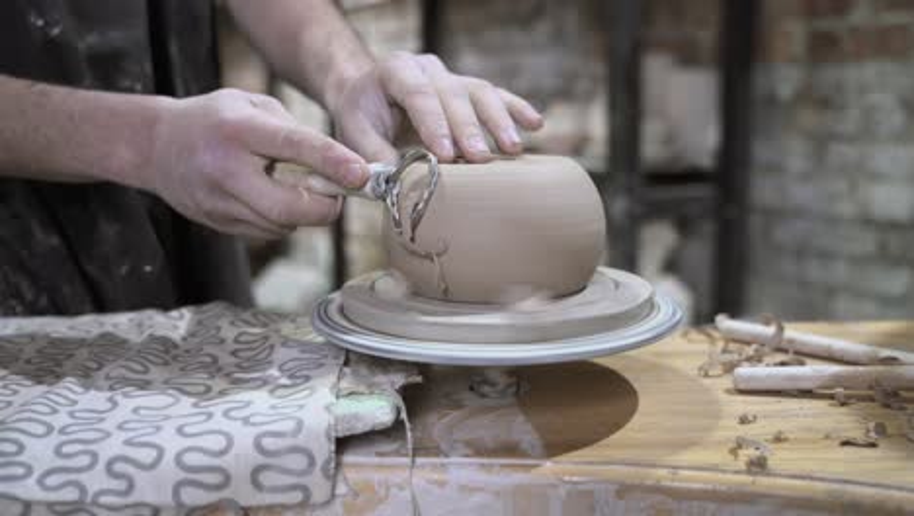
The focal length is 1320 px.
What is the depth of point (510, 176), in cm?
99.2
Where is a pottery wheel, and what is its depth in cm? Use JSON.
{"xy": [497, 327], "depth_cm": 93.1}
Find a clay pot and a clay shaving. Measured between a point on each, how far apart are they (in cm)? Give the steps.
Clay pot: at (500, 231), depth ≈ 98.2 cm
Clay shaving: at (434, 260), depth ≈ 99.5 cm
Gap across the image ≈ 5.4 cm
Depth gap = 99.5 − 98.2 = 1.3 cm
Total distance = √(gap across the image² + depth gap²) = √(5.4² + 1.3²) = 5.6 cm
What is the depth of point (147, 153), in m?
1.04
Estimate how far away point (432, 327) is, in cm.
94.8
